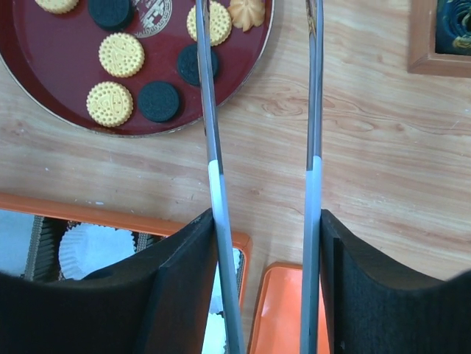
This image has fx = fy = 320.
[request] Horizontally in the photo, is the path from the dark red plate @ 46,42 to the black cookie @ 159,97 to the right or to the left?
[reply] Right
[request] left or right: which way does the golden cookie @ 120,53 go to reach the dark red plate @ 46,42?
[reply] Left
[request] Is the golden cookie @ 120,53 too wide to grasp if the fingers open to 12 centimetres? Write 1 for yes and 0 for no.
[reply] 0
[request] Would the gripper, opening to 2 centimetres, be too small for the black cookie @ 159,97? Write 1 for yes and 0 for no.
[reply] 1
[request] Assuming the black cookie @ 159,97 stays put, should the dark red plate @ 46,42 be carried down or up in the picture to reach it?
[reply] Down
